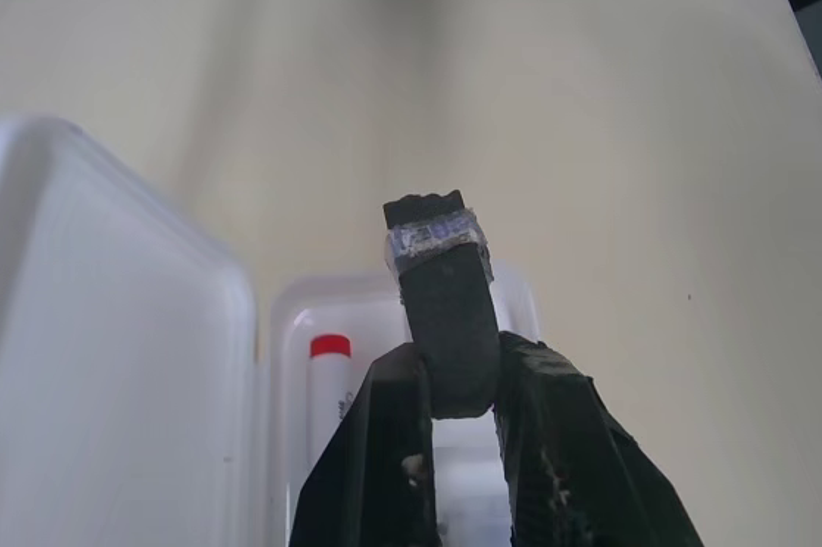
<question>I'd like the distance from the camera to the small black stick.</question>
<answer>3.5 inches</answer>
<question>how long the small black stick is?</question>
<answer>1.4 inches</answer>
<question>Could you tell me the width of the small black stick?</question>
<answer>0.5 inches</answer>
